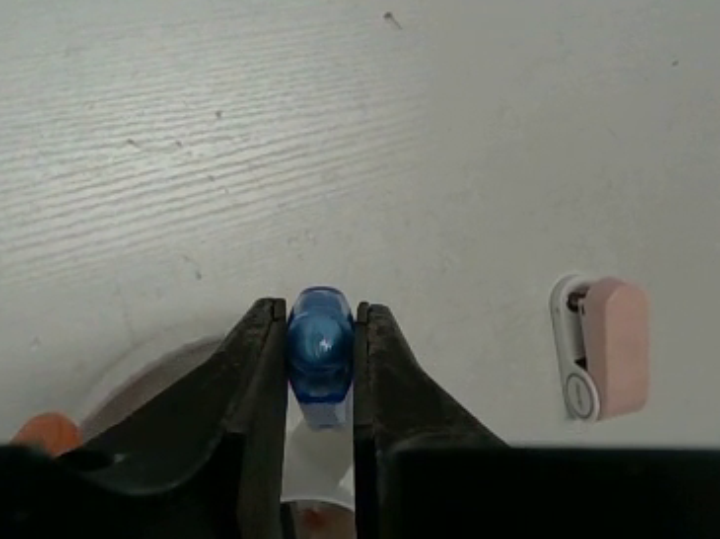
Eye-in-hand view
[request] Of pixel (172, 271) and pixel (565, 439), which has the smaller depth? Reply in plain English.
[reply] Of pixel (172, 271) and pixel (565, 439), the shallower in depth is pixel (172, 271).
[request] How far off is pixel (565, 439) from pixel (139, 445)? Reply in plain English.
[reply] distance from pixel (139, 445) to pixel (565, 439) is roughly 12.5 in
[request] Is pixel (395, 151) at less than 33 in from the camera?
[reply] yes
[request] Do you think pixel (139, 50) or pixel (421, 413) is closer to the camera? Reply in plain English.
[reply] Between pixel (139, 50) and pixel (421, 413), the one closer to the camera is pixel (421, 413).
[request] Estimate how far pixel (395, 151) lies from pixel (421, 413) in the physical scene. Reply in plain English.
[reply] Pixel (395, 151) lies at a distance from pixel (421, 413) of about 10.2 in.
